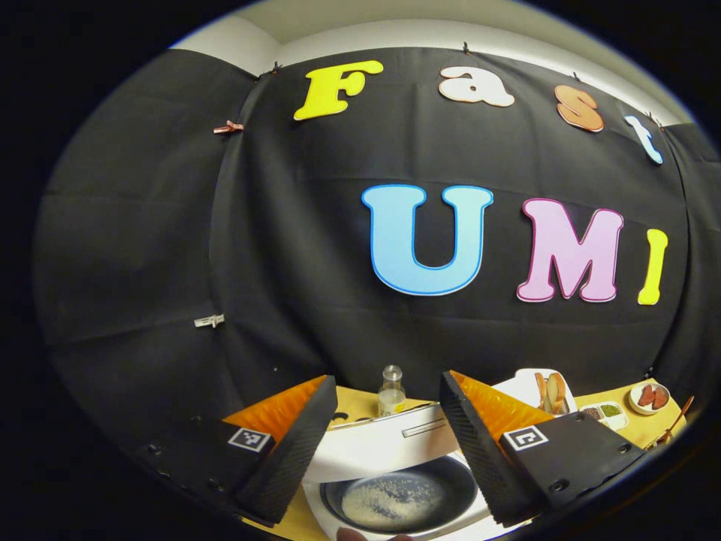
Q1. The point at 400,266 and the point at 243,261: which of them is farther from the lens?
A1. the point at 243,261

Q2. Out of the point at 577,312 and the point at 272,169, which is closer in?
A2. the point at 577,312

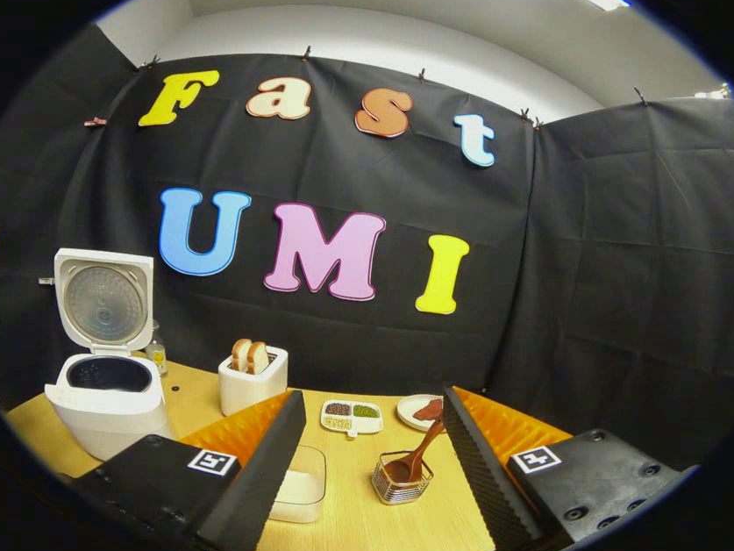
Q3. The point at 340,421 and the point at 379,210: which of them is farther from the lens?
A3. the point at 379,210

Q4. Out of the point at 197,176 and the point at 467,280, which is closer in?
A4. the point at 197,176

